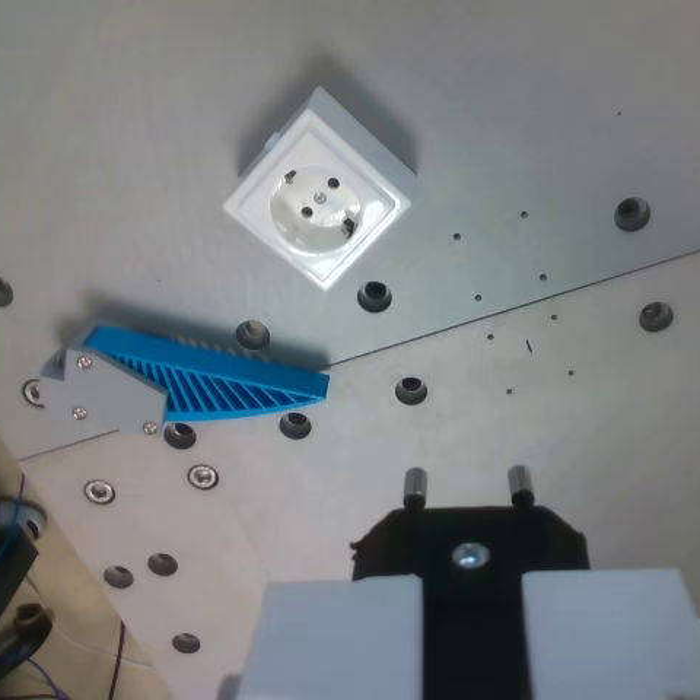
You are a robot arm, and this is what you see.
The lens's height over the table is 43.0cm.
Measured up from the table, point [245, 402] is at 3.2cm.
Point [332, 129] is 4.4cm above the table.
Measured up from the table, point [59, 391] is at 3.9cm.
